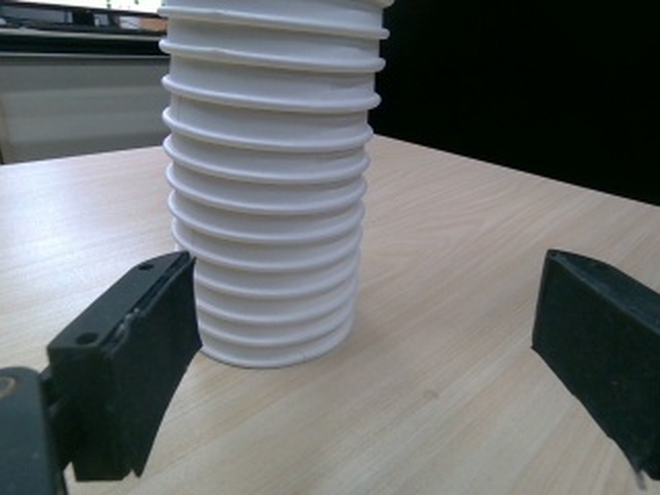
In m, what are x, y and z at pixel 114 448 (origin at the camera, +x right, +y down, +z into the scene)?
(-0.033, 0.030, 0.066)

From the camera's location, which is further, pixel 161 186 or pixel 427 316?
pixel 161 186

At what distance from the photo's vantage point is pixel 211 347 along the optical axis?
195mm

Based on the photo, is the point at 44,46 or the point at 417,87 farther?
the point at 44,46

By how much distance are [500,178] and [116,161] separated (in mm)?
413

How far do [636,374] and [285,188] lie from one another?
0.395 ft

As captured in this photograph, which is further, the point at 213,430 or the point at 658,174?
the point at 658,174

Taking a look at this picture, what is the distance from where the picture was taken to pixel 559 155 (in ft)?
2.039

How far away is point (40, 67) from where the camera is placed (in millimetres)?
1330

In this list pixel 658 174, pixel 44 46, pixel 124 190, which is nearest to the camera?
pixel 124 190

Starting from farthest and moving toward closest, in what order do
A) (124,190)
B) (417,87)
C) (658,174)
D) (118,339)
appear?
1. (417,87)
2. (658,174)
3. (124,190)
4. (118,339)

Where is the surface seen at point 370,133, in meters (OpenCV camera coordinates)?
(0.016, -0.047, 0.184)

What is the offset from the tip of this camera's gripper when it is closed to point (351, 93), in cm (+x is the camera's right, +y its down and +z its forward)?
(0.0, -6.3, 4.8)

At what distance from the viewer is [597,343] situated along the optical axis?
82 millimetres

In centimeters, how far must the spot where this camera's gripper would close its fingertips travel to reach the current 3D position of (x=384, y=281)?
16.2

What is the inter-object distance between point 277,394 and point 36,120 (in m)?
1.553

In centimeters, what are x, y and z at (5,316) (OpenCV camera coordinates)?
(-15.9, 3.4, 21.5)

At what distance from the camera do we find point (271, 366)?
195 millimetres

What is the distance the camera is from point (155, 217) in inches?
13.35

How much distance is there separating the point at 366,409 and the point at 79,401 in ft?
0.433

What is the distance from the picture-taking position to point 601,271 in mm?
89

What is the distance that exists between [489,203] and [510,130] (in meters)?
0.302

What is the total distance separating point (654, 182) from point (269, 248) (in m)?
0.572

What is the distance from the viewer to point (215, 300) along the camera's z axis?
7.28 inches

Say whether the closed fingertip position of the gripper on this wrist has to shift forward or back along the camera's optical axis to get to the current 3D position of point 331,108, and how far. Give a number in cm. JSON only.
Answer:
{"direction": "forward", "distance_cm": 4.1}

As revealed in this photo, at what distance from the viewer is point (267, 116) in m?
0.153

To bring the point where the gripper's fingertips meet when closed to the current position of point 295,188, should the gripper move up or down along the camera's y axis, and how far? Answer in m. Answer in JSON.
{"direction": "up", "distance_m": 0.029}
